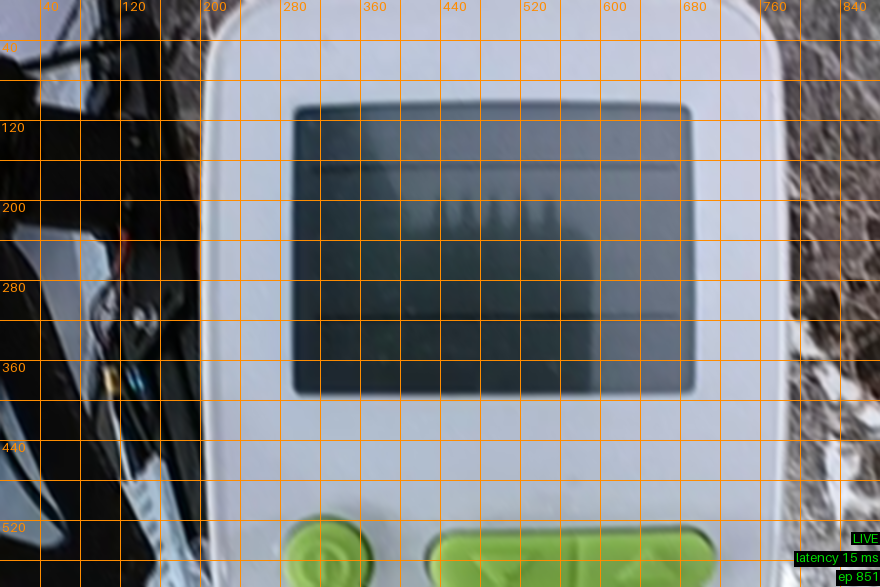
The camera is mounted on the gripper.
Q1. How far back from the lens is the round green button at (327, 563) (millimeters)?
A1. 76

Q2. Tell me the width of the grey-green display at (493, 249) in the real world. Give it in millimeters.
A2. 35

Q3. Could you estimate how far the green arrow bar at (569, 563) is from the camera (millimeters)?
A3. 77

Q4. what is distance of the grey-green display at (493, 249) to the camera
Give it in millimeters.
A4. 76

